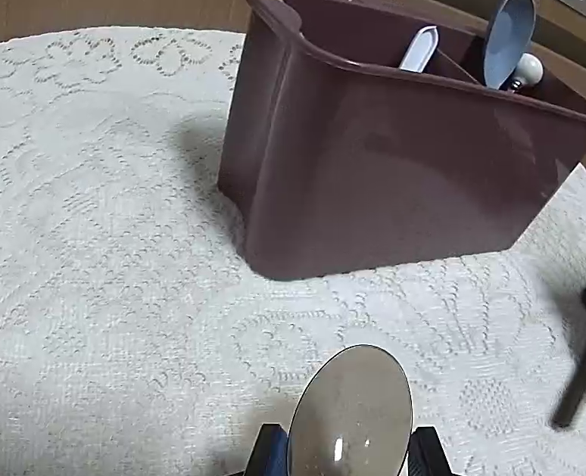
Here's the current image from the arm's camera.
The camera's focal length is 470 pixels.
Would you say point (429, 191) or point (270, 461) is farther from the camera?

Point (429, 191)

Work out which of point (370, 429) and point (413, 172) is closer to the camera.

Point (370, 429)

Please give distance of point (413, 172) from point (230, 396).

Roughly 11.2 cm

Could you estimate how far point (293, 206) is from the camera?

Roughly 18.0 cm

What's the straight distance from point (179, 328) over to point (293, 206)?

Roughly 6.5 cm

